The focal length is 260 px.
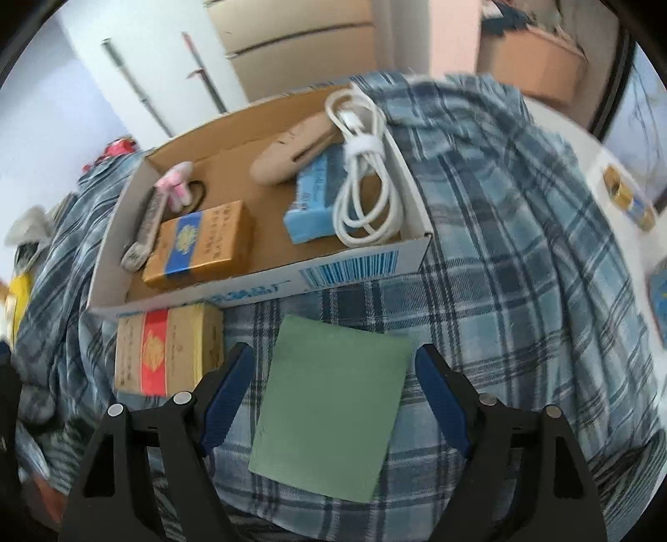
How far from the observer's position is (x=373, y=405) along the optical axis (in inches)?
4.45

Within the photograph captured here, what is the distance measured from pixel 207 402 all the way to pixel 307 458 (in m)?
0.070

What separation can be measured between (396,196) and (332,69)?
0.934 m

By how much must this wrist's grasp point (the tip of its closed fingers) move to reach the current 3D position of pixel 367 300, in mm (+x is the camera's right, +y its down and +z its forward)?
(19, -24, 17)

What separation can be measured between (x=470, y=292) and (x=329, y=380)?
0.311 ft

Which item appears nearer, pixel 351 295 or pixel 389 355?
pixel 389 355

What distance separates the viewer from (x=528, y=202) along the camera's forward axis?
0.139m

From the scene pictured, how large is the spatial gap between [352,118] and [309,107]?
10.0cm

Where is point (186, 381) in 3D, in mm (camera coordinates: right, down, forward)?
(-80, 57, 117)

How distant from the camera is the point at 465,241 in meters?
0.150

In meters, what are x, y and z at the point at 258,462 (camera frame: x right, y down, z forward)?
(-0.040, 0.099, 0.108)

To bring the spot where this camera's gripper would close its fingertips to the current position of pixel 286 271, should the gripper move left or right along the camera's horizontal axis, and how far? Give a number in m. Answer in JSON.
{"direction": "left", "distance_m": 0.023}

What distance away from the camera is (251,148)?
8.80 inches

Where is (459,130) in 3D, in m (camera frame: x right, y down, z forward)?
(0.115, -0.133, 0.182)

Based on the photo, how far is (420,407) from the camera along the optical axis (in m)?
0.117

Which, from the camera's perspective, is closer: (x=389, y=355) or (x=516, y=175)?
(x=389, y=355)

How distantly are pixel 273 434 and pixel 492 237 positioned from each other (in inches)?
7.08

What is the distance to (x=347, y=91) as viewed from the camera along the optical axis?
0.147 m

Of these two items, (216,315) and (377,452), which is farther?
(216,315)

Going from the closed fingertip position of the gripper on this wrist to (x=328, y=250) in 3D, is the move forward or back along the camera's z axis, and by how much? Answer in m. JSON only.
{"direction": "forward", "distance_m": 0.030}

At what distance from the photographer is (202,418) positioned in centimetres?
6.4

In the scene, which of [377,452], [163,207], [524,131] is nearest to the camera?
[377,452]

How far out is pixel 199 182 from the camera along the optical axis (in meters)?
0.212

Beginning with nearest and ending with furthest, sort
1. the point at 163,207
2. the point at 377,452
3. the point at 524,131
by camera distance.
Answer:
1. the point at 377,452
2. the point at 524,131
3. the point at 163,207

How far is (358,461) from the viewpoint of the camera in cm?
10.4

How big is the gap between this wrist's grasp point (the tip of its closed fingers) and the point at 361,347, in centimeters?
1.5

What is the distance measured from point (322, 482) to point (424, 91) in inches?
12.85
